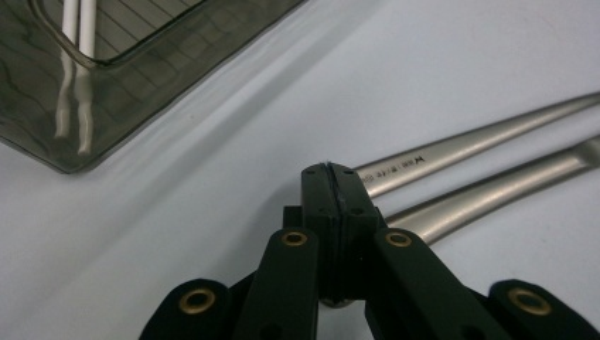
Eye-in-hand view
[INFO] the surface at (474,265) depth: 11 cm
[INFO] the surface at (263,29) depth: 15 cm
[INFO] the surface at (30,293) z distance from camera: 11 cm
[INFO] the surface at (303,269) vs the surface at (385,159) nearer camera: the surface at (303,269)
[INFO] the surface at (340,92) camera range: 14 cm
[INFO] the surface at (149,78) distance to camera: 12 cm
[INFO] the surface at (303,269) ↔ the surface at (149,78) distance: 10 cm
